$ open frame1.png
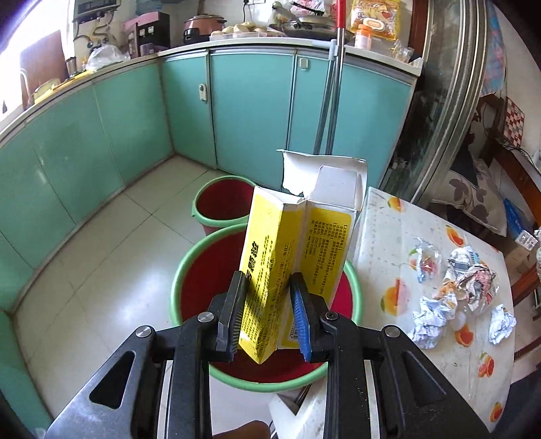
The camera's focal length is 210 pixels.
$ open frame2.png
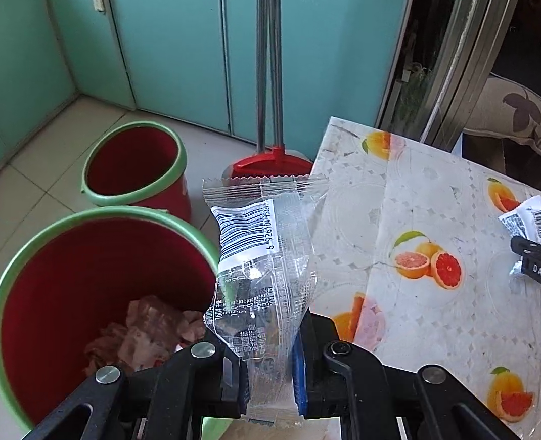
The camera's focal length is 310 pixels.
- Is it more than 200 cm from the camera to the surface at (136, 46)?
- No
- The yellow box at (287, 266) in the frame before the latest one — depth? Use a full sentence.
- The yellow box at (287, 266) in the frame before the latest one lies at roughly 10.7 cm from the camera.
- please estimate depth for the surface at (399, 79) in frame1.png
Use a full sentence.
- Looking through the camera, the surface at (399, 79) in frame1.png is about 43.9 cm away.
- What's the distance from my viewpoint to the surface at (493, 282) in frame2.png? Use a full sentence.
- The camera depth at the surface at (493, 282) in frame2.png is 26.4 cm.
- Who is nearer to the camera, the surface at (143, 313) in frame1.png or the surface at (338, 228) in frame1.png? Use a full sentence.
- Of the two, the surface at (143, 313) in frame1.png and the surface at (338, 228) in frame1.png, the one nearest the camera is the surface at (338, 228) in frame1.png.
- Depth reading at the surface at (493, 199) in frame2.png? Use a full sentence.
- The surface at (493, 199) in frame2.png sits 32.3 cm from the camera.
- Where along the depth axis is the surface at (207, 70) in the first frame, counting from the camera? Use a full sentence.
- The surface at (207, 70) in the first frame appears at a camera distance of 75.1 cm.
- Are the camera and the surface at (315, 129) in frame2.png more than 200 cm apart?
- No
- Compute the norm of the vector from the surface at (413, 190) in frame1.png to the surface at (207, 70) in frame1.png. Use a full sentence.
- Taking depth into account, the surface at (413, 190) in frame1.png and the surface at (207, 70) in frame1.png are 96.4 cm apart.
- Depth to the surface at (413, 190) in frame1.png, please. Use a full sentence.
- The camera's distance to the surface at (413, 190) in frame1.png comes out to 45.2 cm.
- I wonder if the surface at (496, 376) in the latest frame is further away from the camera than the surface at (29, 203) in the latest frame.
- No
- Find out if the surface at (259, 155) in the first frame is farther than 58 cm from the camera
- Yes
